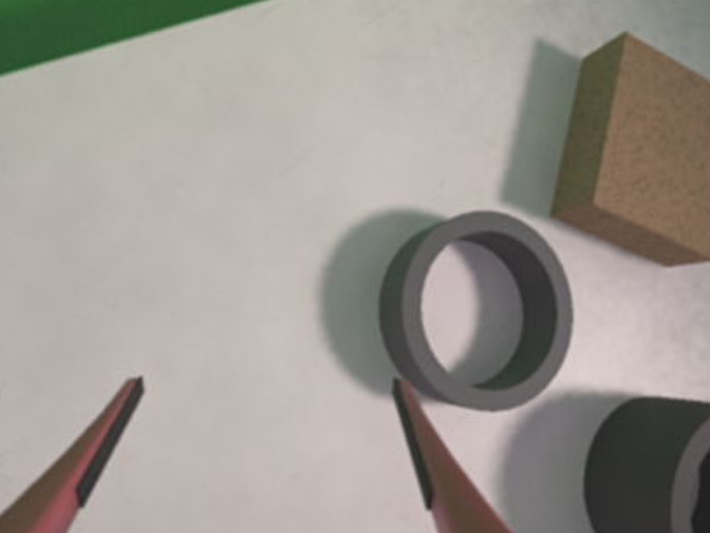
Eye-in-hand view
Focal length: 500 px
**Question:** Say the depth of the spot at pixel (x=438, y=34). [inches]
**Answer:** 11.1in

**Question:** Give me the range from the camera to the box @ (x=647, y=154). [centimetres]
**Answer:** 28.9cm

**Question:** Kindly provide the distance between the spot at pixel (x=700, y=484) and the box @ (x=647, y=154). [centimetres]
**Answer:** 19.8cm

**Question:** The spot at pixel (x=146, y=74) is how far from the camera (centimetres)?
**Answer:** 21.6cm

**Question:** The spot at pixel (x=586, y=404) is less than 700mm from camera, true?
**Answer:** Yes

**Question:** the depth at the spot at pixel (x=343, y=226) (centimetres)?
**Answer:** 24.4cm

